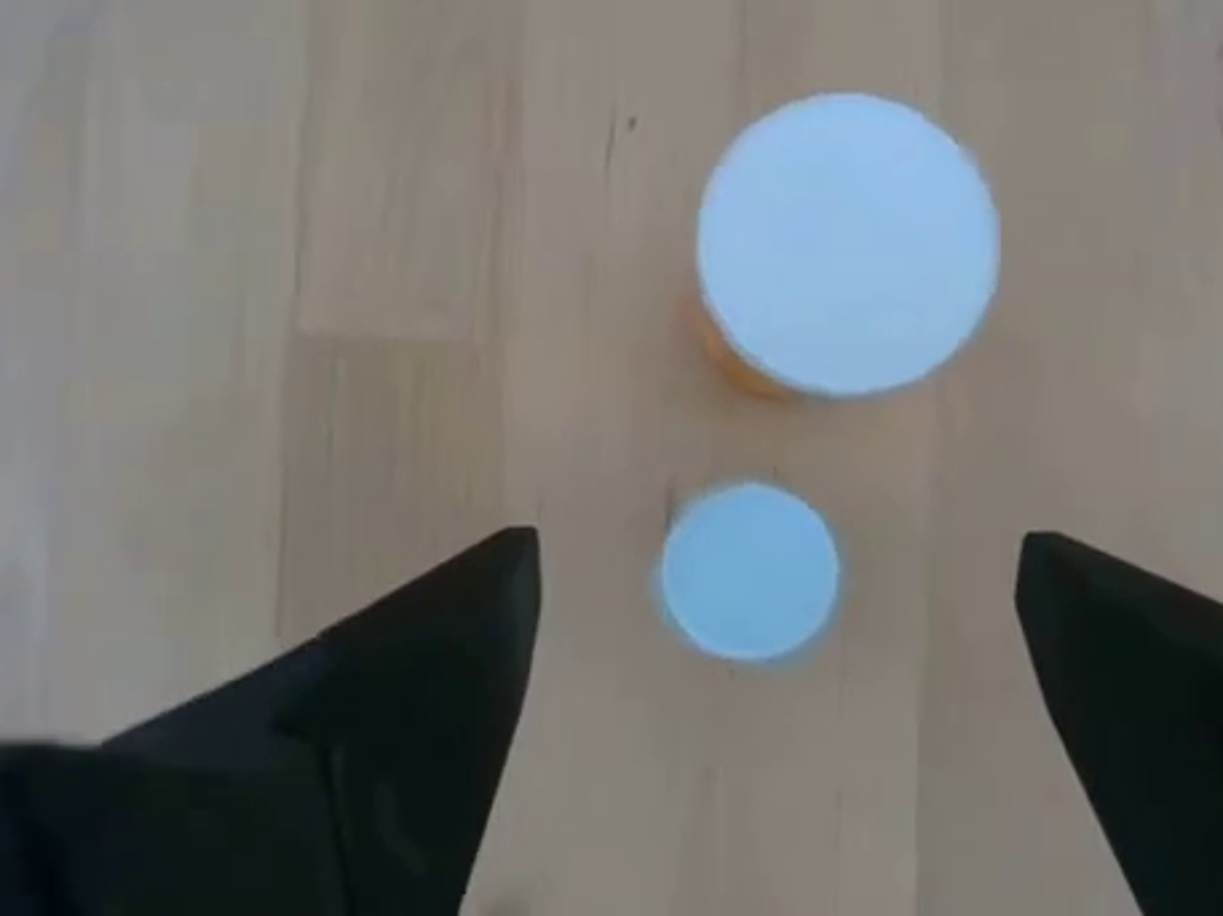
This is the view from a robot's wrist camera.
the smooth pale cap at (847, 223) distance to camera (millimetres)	127
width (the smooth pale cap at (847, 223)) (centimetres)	4.4
